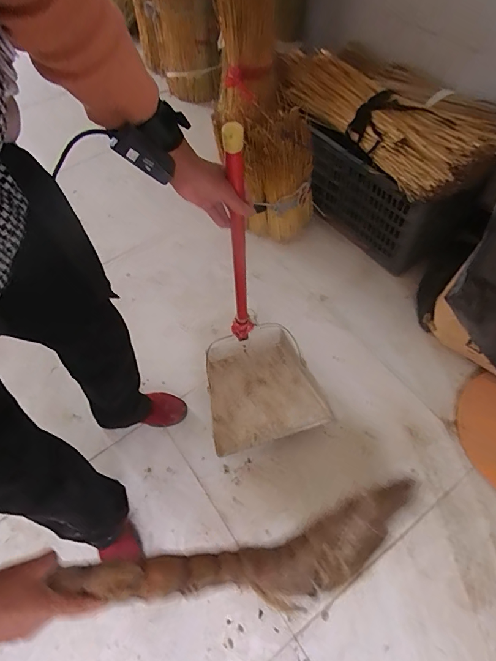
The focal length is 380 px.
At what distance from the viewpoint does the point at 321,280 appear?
3.902 feet

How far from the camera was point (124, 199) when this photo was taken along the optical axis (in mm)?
1242

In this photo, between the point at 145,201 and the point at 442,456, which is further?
the point at 145,201

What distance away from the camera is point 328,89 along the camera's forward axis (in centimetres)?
97.9

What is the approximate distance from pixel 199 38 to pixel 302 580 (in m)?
1.660

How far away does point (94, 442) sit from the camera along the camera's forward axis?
98.1 centimetres

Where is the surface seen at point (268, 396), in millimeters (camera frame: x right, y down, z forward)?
(52, 167, 971)

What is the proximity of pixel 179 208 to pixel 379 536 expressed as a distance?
1055 millimetres

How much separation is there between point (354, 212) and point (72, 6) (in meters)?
0.952

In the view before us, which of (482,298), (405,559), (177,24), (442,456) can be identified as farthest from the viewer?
(177,24)

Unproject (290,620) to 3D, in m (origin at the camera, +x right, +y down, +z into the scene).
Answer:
(0.087, 0.593, 0.782)

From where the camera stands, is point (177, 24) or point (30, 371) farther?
point (177, 24)

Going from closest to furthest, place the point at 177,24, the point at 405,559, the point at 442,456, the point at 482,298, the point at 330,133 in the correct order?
1. the point at 482,298
2. the point at 405,559
3. the point at 442,456
4. the point at 330,133
5. the point at 177,24

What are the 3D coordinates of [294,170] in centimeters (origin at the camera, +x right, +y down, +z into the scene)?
(12.6, -43.8, 104.9)

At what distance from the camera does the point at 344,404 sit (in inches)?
39.75

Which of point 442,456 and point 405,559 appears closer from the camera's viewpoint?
point 405,559

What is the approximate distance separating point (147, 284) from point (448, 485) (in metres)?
0.983

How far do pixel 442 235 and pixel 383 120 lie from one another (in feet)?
1.234

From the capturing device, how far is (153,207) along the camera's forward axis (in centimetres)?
125.3

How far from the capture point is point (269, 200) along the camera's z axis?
111.3 cm

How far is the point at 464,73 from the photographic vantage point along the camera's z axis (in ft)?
3.288

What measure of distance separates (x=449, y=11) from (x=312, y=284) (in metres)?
0.723

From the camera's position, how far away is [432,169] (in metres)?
0.882
